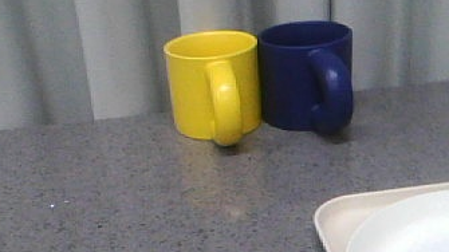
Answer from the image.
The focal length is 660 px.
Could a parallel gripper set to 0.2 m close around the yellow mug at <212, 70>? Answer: Yes.
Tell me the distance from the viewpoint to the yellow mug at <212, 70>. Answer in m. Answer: The depth of the yellow mug at <212, 70> is 0.571 m.
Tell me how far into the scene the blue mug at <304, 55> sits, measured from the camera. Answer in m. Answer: The camera is separated from the blue mug at <304, 55> by 0.576 m.
